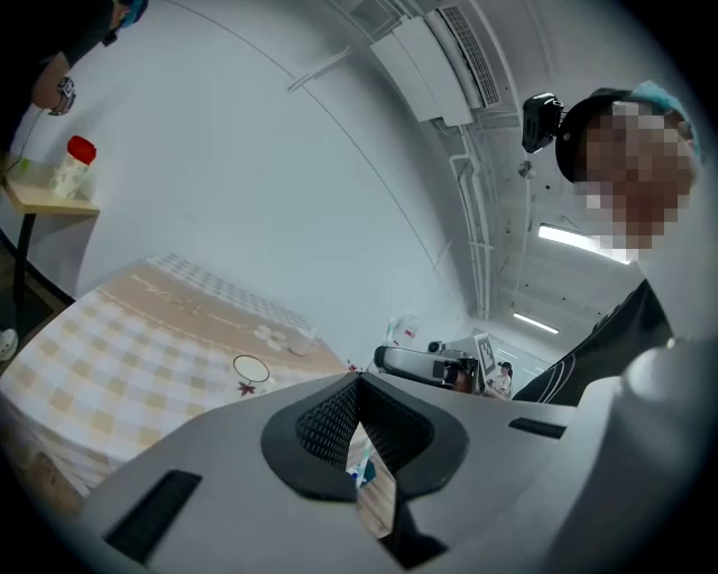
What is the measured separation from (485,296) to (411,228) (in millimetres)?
2773

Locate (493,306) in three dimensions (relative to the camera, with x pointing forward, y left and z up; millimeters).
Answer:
(4229, -3958, -544)

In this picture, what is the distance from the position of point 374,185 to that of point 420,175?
74.6cm

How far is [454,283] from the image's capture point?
120.21 inches

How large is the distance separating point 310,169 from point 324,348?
3.878 ft

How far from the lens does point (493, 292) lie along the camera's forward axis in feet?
12.307

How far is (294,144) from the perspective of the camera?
885 mm

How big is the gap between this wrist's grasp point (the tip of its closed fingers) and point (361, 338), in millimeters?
1795

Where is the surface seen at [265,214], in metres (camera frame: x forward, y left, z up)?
(0.944, 0.593, 0.467)

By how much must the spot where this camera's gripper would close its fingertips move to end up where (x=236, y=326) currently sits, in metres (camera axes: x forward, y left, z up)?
(0.426, 0.460, -0.089)

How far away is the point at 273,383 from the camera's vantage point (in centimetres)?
40.1

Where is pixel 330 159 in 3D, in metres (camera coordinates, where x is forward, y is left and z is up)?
(1.065, 0.211, 0.951)

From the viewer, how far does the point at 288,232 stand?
106.9cm

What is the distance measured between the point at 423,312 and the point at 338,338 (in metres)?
1.530

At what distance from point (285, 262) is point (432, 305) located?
93.93 inches

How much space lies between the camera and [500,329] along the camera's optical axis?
4021mm

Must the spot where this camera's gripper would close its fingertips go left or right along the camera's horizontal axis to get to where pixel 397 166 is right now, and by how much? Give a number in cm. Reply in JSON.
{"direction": "right", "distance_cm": 37.5}

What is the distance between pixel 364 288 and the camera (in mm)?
1636

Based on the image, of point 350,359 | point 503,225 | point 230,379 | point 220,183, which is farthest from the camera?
point 503,225

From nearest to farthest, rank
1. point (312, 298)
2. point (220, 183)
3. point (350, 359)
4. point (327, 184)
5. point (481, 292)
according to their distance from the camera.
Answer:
point (220, 183) < point (327, 184) < point (312, 298) < point (350, 359) < point (481, 292)

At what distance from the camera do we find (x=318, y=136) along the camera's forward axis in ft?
3.098

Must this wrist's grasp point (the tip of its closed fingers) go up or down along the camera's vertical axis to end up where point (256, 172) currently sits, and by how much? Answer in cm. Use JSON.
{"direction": "up", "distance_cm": 76.8}

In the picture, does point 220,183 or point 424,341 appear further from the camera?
point 424,341

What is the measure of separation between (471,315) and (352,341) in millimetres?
4551

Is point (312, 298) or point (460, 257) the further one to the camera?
point (460, 257)

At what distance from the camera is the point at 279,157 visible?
0.869 m

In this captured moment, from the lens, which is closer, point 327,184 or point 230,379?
point 230,379
